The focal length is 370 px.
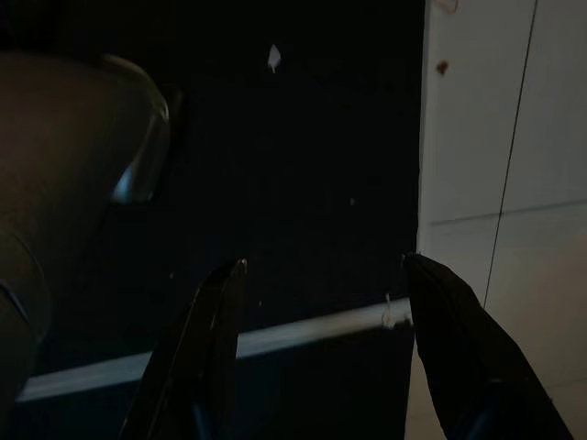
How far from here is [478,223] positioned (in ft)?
2.844

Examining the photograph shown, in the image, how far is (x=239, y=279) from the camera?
0.101m

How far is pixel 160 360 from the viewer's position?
0.069 metres

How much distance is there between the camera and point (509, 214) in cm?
87.5

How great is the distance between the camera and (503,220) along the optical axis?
877 mm

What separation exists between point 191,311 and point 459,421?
58mm

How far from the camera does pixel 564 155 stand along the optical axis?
0.849m

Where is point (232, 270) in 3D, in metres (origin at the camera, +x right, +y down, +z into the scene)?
(-0.016, 0.014, 0.096)

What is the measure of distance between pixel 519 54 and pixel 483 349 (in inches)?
35.62

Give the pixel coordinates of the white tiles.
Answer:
(494, 137)

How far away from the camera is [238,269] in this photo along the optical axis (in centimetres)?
10.1

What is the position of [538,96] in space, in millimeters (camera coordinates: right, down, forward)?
(540, -262, 813)

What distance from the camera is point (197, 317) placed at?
0.255 ft
